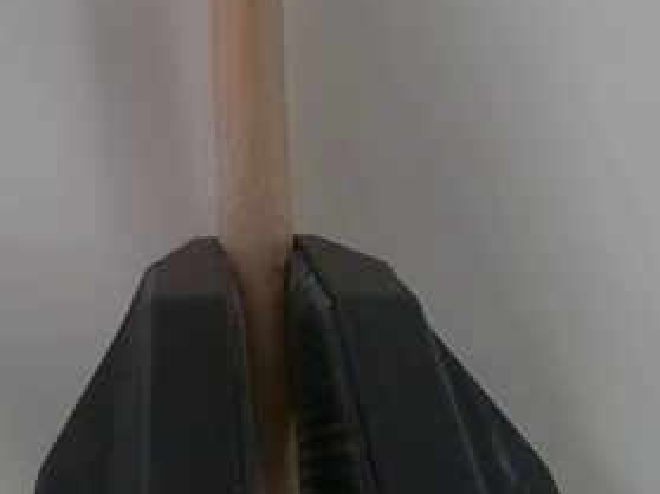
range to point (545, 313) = 5 inches.
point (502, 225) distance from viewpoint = 5 inches.
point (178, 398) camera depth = 3 inches.
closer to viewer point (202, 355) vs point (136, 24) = Point (202, 355).
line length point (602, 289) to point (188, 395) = 3 inches.
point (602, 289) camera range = 5 inches.
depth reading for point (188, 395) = 3 inches.
